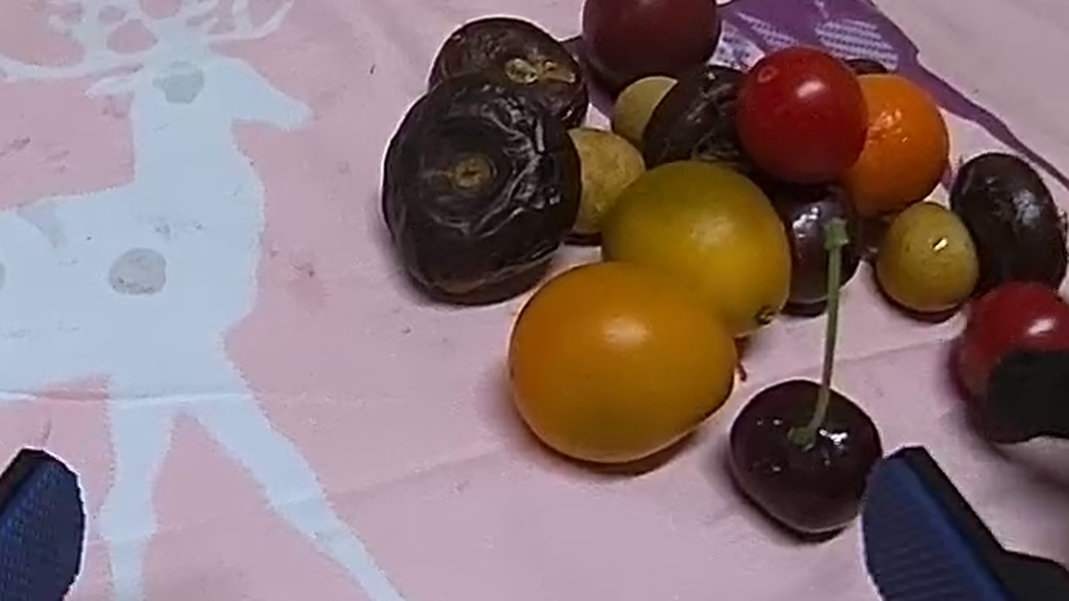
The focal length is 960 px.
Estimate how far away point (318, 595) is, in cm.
15.1
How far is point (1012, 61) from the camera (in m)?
0.310
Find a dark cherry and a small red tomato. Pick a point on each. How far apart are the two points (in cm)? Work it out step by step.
Dark cherry: at (806, 487), depth ≈ 15.7 cm
Small red tomato: at (797, 116), depth ≈ 19.1 cm
Difference in the image plane ≈ 6.9 cm
Depth difference = 19.1 - 15.7 = 3.4 cm
Straight-line distance = sqrt(difference in the image plane^2 + depth difference^2) = sqrt(6.9^2 + 3.4^2) = 7.7 cm
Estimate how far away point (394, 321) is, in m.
0.199
